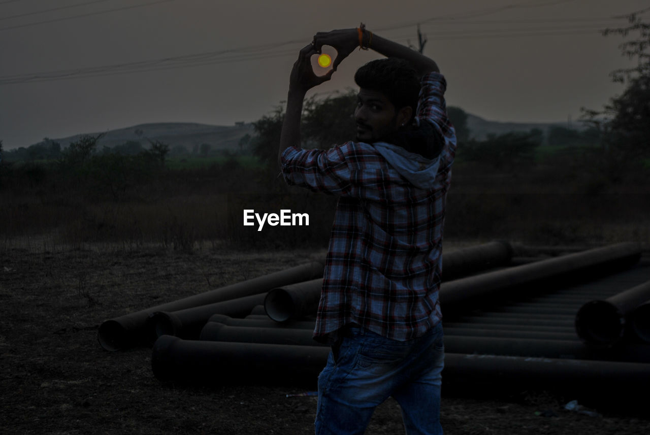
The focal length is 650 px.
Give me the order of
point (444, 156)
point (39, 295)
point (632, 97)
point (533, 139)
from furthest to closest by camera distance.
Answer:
1. point (533, 139)
2. point (632, 97)
3. point (39, 295)
4. point (444, 156)

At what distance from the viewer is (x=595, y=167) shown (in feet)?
94.0

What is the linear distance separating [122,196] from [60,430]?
3.55 metres

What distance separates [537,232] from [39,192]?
13640 mm

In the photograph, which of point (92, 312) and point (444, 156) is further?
point (92, 312)

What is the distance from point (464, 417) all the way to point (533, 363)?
555mm

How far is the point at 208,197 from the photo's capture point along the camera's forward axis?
9.34m

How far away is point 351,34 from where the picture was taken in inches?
80.5

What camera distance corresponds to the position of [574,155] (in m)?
33.1

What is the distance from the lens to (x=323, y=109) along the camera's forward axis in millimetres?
15945

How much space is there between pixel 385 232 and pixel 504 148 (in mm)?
37453

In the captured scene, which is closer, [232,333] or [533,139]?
[232,333]

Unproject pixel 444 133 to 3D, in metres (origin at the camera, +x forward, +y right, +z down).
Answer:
(2.01, 0.37, -0.26)

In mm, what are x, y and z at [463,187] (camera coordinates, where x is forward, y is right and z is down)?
(26344, 5632, -1240)

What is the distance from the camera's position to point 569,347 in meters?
4.34

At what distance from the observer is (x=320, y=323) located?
1.88 m

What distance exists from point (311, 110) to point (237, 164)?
12.4 feet

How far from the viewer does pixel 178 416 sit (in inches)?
153

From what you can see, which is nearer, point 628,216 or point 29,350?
point 29,350

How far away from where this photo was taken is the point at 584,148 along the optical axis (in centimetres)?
3288

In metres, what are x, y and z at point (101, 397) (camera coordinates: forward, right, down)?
(4.19, -1.45, 1.17)

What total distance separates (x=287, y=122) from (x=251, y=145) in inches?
461

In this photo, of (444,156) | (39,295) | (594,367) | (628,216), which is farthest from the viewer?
(628,216)
